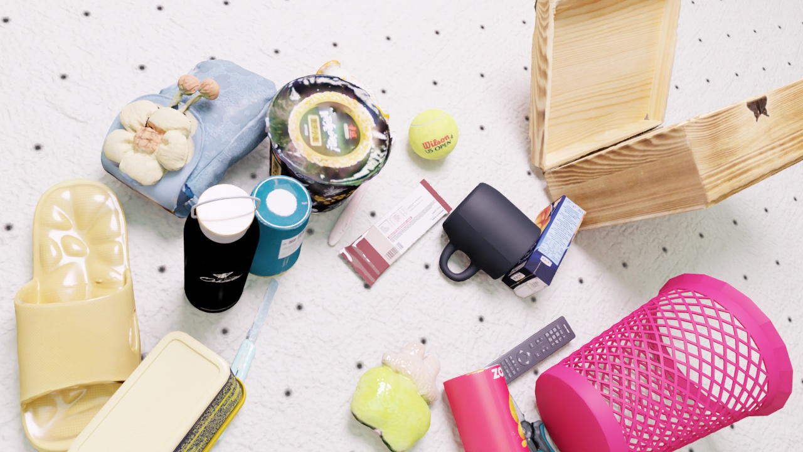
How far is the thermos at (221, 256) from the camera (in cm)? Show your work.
Edges: (221, 183), (221, 312)
True size parallel to the image plane ≈ 11.6 cm
Size in pixels = 312 - 183 = 129 px
Focal length ≈ 580 px
Distance from the camera = focal length × true size / size in pixels = 580 × 11.6 / 129 = 52.2 cm
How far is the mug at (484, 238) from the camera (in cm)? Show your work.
Edges: (514, 205), (448, 278)
True size parallel to the image plane ≈ 12.2 cm
Size in pixels = √((514 - 448)² + (278 - 205)²) = 98 px
Distance from the camera = focal length × true size / size in pixels = 580 × 12.2 / 98 = 72.2 cm
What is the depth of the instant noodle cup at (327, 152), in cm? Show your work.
Edges: (324, 73), (324, 212)
True size parallel to the image plane ≈ 15.8 cm
Size in pixels = 212 - 73 = 139 px
Distance from the camera = focal length × true size / size in pixels = 580 × 15.8 / 139 = 65.9 cm
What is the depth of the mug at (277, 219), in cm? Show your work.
Edges: (280, 175), (280, 274)
True size parallel to the image plane ≈ 10.3 cm
Size in pixels = 274 - 175 = 99 px
Distance from the camera = focal length × true size / size in pixels = 580 × 10.3 / 99 = 60.3 cm
